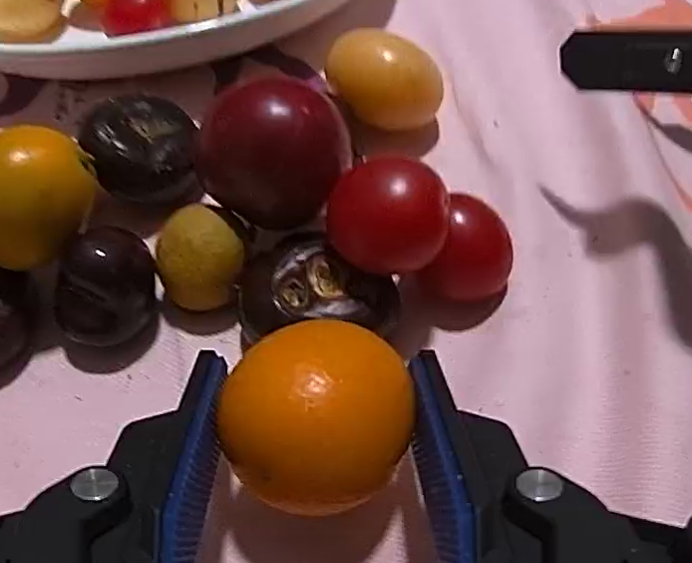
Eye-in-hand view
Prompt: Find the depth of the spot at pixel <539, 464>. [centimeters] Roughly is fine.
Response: 14

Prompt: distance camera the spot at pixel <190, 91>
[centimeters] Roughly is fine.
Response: 23

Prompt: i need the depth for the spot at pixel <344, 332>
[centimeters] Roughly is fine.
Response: 11

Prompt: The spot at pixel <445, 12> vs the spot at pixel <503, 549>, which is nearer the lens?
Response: spot at pixel <503, 549>

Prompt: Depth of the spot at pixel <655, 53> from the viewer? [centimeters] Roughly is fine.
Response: 14

